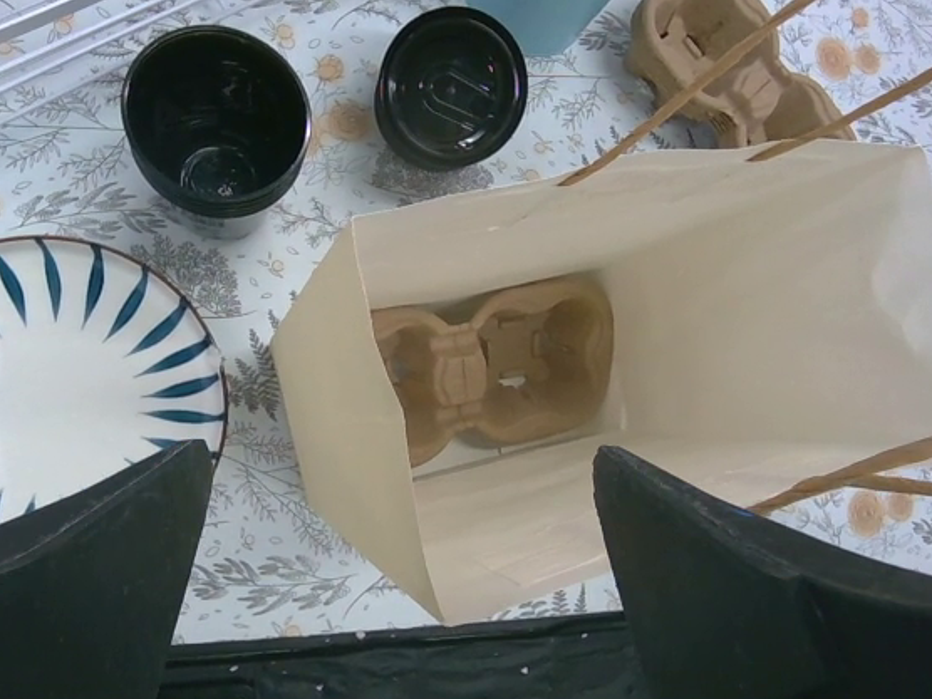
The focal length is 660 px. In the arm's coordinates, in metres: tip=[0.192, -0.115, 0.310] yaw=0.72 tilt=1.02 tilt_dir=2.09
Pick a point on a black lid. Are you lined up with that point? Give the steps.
Black lid: pixel (450, 98)
Where the gripper would land if lowered vertically: (264, 456)
Offset right in the picture ≈ 0.099 m
Offset up in the picture ≈ 0.222 m
Picture right, in the arm's axes = (cos(yaw), sin(yaw)) = (cos(0.72), sin(0.72)) = (0.752, 0.659)
Picture up, in the arm's axes = (-sin(yaw), cos(yaw)) = (-0.659, 0.752)
Move = offset right · picture right + offset up · picture up = 0.099 · (0.752, 0.659) + 0.222 · (-0.659, 0.752) = (-0.072, 0.232) m
Goal = tip + move = (0.192, -0.115) + (-0.072, 0.232) = (0.120, 0.117) m
Distance to move = √((-0.072)² + 0.232²) = 0.243 m
Lined up (within 0.02 m)? 0.243 ≥ 0.02, so no
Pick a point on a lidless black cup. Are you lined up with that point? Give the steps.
Lidless black cup: pixel (215, 111)
Where the gripper would land if lowered vertically: (264, 456)
Offset right in the picture ≈ -0.040 m
Offset up in the picture ≈ 0.193 m
Picture right, in the arm's axes = (cos(yaw), sin(yaw)) = (cos(0.72), sin(0.72)) = (0.752, 0.659)
Picture up, in the arm's axes = (-sin(yaw), cos(yaw)) = (-0.659, 0.752)
Move = offset right · picture right + offset up · picture up = -0.040 · (0.752, 0.659) + 0.193 · (-0.659, 0.752) = (-0.157, 0.119) m
Goal = tip + move = (0.192, -0.115) + (-0.157, 0.119) = (0.035, 0.004) m
Distance to move = √((-0.157)² + 0.119²) = 0.197 m
Lined up (within 0.02 m)? 0.197 ≥ 0.02, so no
